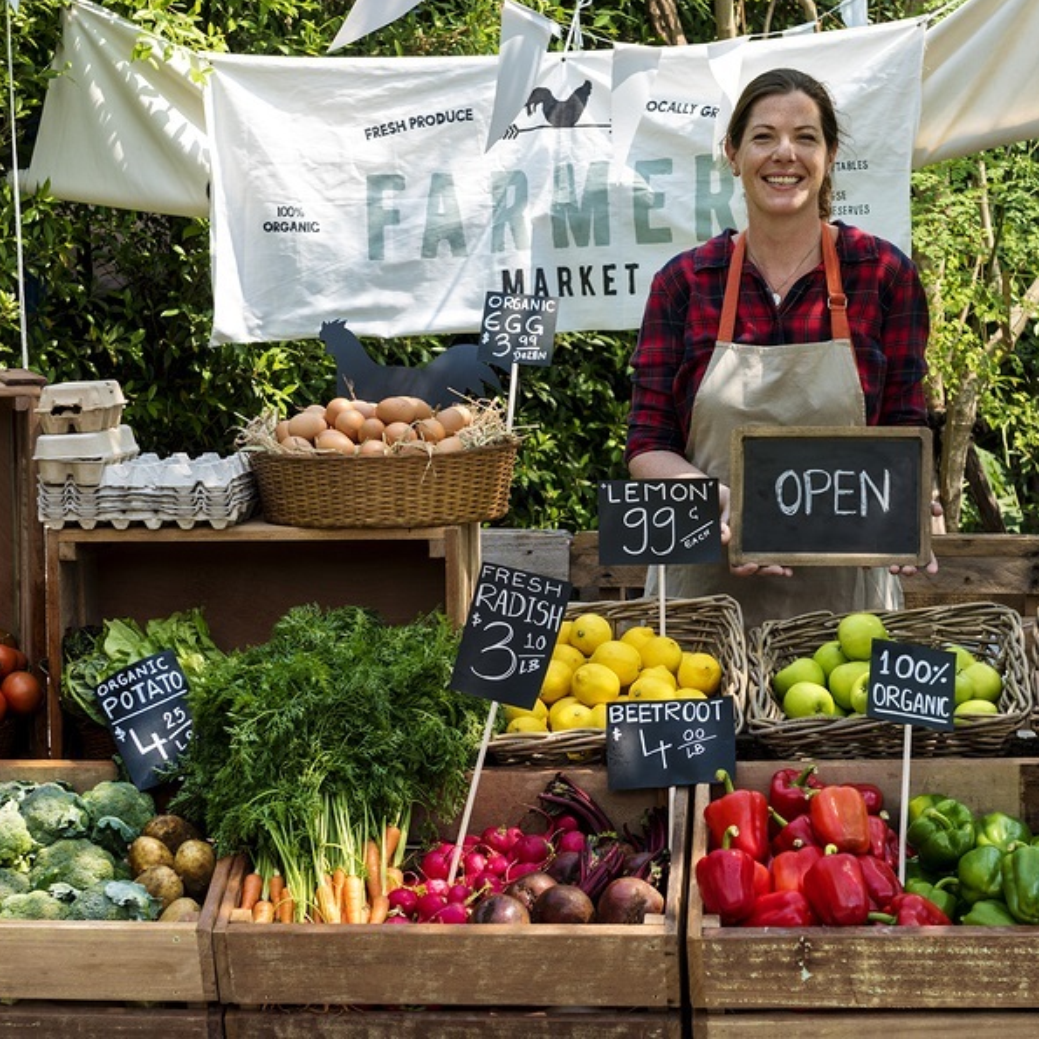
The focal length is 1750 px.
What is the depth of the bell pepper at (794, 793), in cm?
305.5
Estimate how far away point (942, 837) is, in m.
2.963
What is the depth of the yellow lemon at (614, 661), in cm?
341.2
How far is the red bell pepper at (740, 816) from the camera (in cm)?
294.5
